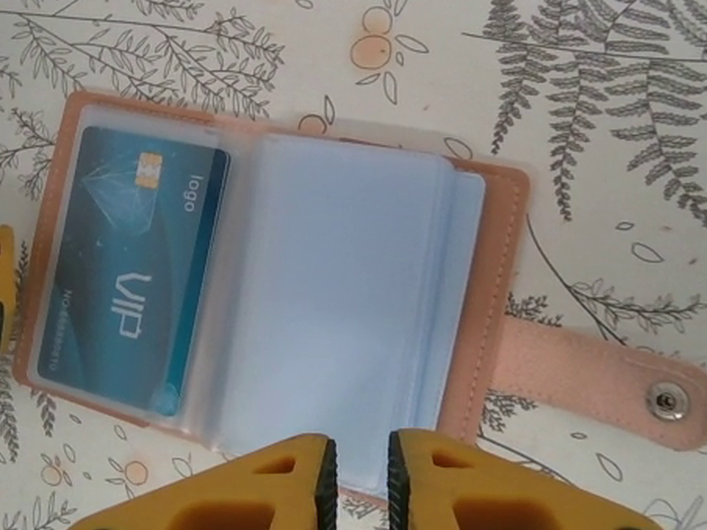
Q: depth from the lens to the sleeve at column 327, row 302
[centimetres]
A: About 18 centimetres
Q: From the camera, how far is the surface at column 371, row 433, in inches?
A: About 7 inches
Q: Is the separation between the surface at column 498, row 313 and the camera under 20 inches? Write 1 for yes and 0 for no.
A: 1
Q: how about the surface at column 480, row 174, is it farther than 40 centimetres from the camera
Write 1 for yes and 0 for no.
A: 0
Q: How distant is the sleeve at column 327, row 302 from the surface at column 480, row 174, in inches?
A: About 2 inches
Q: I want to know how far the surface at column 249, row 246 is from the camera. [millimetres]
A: About 187 millimetres
